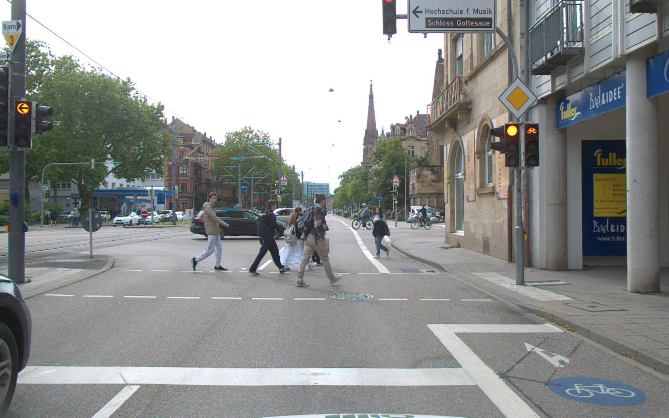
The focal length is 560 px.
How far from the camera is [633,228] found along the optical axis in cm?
975

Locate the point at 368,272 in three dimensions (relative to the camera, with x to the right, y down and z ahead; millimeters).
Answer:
(677, 1535, 13441)

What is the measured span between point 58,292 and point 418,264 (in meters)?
9.52

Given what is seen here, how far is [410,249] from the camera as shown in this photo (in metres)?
21.3

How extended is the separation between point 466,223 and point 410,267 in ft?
18.7

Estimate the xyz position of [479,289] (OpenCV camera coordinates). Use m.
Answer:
(2.62, 1.50, 10.58)

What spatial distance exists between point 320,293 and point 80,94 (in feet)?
212

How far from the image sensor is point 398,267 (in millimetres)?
14748

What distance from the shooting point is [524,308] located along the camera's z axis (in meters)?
8.69

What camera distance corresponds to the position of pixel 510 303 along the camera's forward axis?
897cm

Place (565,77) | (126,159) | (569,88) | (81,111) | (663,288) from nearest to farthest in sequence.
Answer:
(663,288) → (565,77) → (569,88) → (81,111) → (126,159)

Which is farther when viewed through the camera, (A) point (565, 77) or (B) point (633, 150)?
(A) point (565, 77)

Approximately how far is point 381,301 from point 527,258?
247 inches

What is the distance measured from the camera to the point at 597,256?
546 inches

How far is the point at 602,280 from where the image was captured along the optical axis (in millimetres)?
11322

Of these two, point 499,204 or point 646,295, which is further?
point 499,204

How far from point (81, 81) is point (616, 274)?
6601cm

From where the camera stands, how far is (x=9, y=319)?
13.1ft

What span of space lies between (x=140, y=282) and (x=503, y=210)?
9.68 m

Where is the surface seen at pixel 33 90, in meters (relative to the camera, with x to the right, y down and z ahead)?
(-41.70, -14.98, 76.56)

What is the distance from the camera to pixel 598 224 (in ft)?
44.4

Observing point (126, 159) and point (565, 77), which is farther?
point (126, 159)

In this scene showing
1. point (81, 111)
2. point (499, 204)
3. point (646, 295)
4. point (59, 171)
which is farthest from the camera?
point (81, 111)
